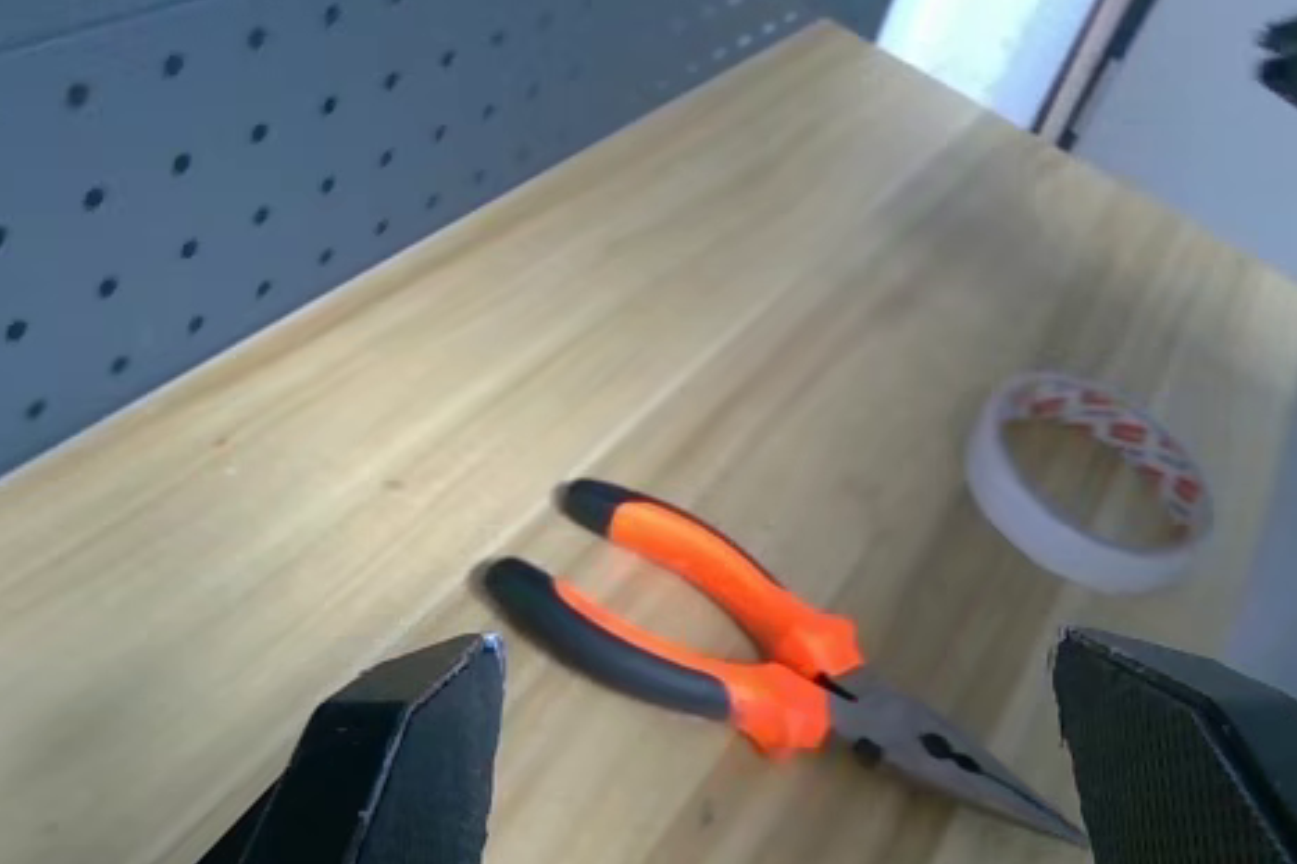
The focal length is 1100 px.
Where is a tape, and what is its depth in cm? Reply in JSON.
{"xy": [1065, 401], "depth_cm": 40.8}
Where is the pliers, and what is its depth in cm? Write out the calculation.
Location: (812, 693)
Edges: (759, 749), (837, 618)
Size in pixels = √((837 − 759)² + (749 − 618)²) = 152 px
True size ≈ 4.1 cm
Distance from the camera = focal length × true size ÷ size in pixels = 1100 × 4.1 ÷ 152 = 29.7 cm
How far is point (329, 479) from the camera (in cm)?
30.3
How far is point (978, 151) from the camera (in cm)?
55.1
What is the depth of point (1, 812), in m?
0.227
